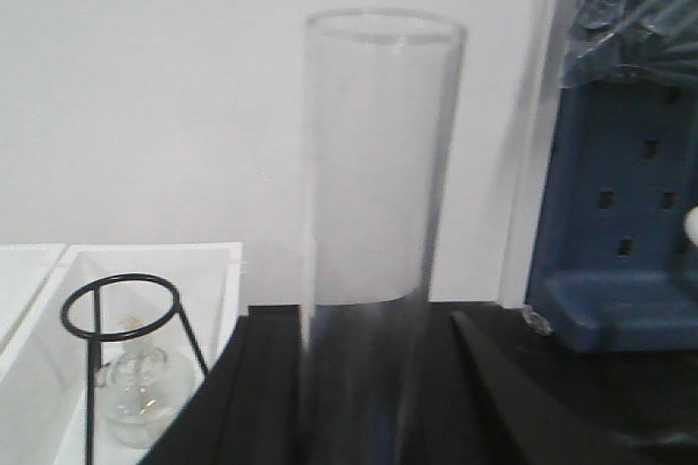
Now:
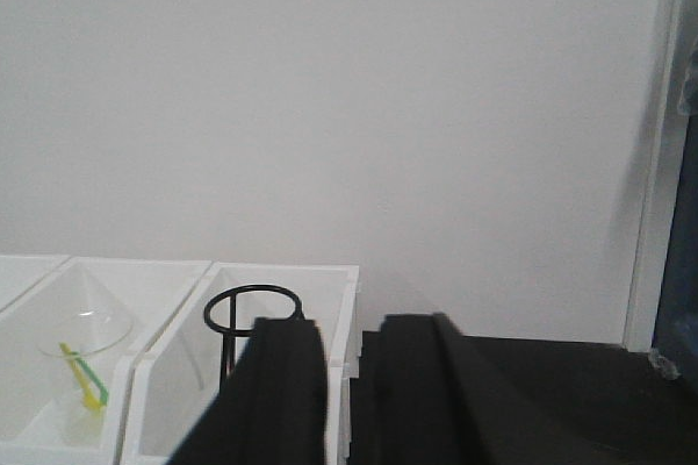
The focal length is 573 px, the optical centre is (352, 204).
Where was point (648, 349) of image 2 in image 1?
[521, 305]
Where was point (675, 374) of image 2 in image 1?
[548, 330]
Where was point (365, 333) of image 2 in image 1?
[250, 308]
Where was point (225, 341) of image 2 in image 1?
[91, 346]
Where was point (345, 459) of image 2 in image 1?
hidden
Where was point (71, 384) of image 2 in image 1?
out of view
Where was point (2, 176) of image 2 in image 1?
out of view
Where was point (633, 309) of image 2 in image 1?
[507, 271]
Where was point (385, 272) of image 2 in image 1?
[268, 247]
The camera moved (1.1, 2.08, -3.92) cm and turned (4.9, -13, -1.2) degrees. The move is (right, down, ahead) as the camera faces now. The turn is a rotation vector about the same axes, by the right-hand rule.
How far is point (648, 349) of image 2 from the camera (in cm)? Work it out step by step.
Match in image 1: (521, 305)
Lens distortion: small
Corrected for the turn = (521, 305) rotated by (-4.9, 13, 1.2) degrees = (678, 375)
Disparity in x = 678 - 648 = 30 px
Pixels from centre = 678 - 352 = 326 px
Depth = (focal length * move right - pixels from centre * move ahead) / disparity = (573 * 1.1 - 326 * (-3.92)) / 30 = (630.3 - (-1277.92)) / 30 = 1908.22 / 30 = 63.6 cm
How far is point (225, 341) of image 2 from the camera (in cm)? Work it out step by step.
Match in image 1: (91, 346)
Lens distortion: small
Corrected for the turn = (91, 346) rotated by (-4.9, 13, 1.2) degrees = (228, 383)
Disparity in y = 383 - 341 = 42 px
Pixels from centre = 383 - 204 = 179 px
Depth = (focal length * move down - pixels from centre * move ahead) / disparity = (573 * 2.08 - 179 * (-3.92)) / 42 = (1191.84 - (-701.68)) / 42 = 1893.52 / 42 = 45.1 cm
